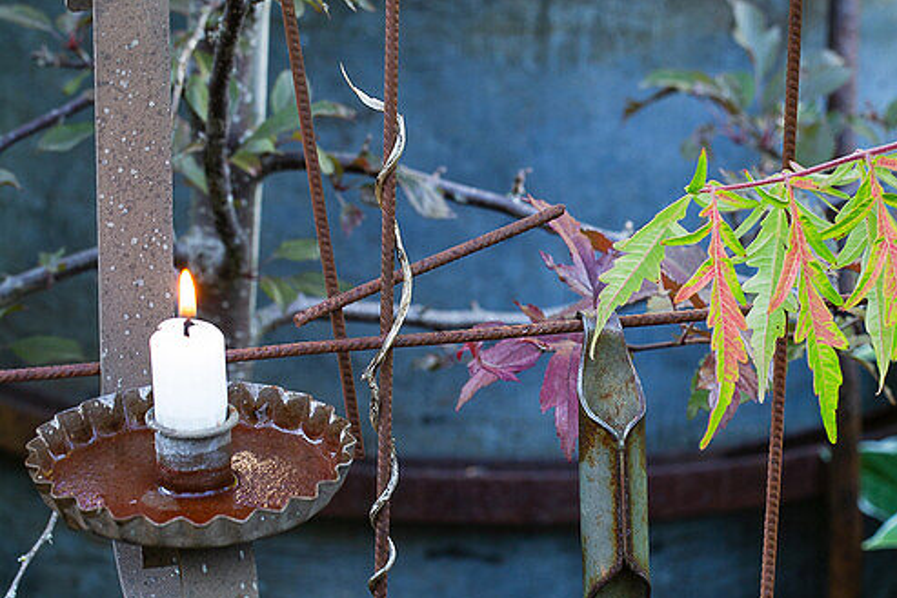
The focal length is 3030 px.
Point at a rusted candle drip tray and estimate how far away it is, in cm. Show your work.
Location: (161, 517)
Opposite edges: (33, 477), (350, 462)
Apparent span = √((350 − 33)² + (477 − 462)²) = 317 px
Physical span ≈ 11.2 cm
Distance from the camera = focal length × physical span / apparent span = 3030 × 11.2 / 317 = 107.1 cm
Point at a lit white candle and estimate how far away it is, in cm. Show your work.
Location: (190, 369)
Opposite edges: (184, 273), (191, 431)
Apparent span = √((191 − 184)² + (431 − 273)²) = 158 px
Physical span ≈ 5.4 cm
Distance from the camera = focal length × physical span / apparent span = 3030 × 5.4 / 158 = 103.6 cm
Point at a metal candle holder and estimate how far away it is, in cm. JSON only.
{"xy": [117, 433], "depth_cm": 108.7}
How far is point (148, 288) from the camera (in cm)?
108.1
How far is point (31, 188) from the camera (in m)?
1.70
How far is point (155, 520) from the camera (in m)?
1.02
